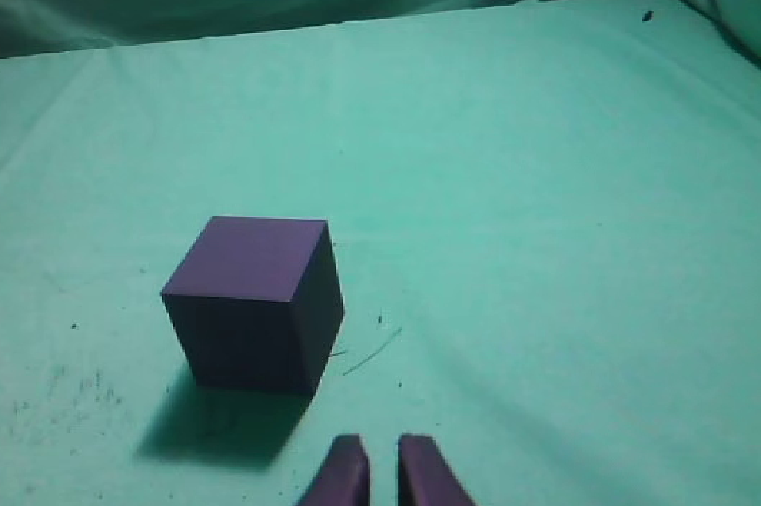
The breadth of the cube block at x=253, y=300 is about 8.4 centimetres.
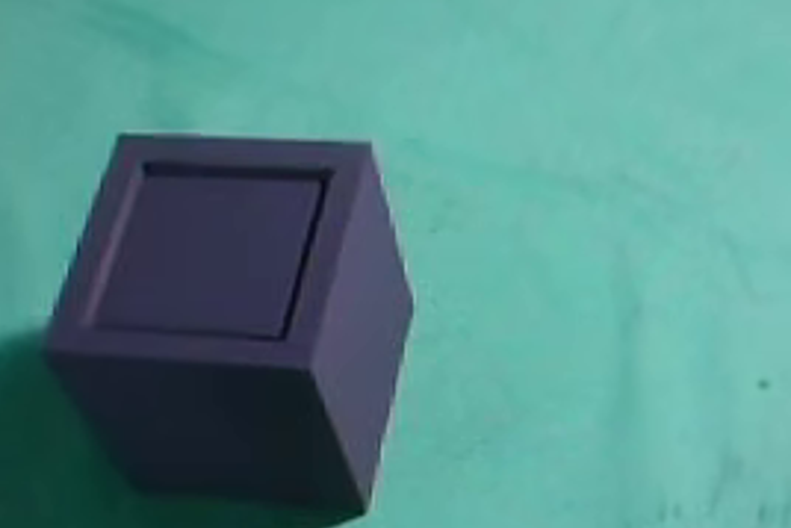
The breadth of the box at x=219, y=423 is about 11.3 centimetres.
